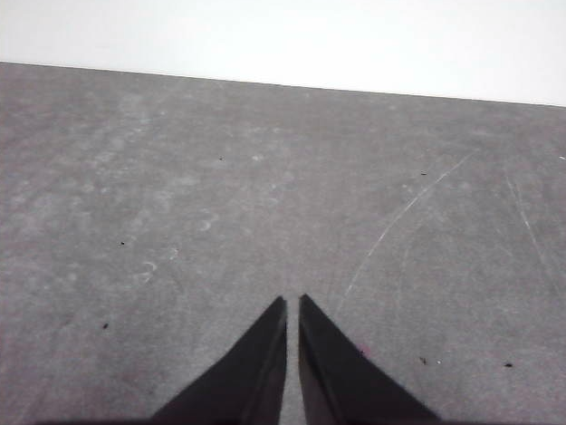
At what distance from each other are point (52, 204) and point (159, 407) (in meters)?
0.23

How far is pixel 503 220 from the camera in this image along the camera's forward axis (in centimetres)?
39.1

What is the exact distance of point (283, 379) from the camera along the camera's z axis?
0.364 ft

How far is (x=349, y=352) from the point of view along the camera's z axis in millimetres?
87

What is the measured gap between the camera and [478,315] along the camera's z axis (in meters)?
0.29

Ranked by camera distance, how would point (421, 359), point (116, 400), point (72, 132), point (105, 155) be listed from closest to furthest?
1. point (116, 400)
2. point (421, 359)
3. point (105, 155)
4. point (72, 132)

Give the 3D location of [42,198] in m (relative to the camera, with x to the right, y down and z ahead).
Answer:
(-0.216, -0.012, 0.372)

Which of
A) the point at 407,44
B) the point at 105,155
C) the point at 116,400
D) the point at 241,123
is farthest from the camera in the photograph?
the point at 407,44

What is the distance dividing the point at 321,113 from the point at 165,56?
0.29m

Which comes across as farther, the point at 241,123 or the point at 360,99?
the point at 360,99

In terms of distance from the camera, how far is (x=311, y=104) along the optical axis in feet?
2.08

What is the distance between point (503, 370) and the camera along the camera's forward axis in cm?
24.9

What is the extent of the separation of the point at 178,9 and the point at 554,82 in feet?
2.05

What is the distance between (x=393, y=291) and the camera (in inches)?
11.83

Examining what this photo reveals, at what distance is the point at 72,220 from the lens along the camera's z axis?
0.35 metres

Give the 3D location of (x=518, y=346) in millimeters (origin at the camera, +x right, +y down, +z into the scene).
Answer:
(153, 87, 265)

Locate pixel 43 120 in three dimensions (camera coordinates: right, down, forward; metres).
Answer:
(-0.296, -0.113, 0.513)

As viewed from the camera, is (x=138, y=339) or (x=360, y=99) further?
(x=360, y=99)

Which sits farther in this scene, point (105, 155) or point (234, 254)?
point (105, 155)

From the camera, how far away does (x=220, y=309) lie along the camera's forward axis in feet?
0.91

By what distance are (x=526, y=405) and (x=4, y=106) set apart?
64.3cm

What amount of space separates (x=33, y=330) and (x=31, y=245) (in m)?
0.09

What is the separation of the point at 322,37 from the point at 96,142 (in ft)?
1.27
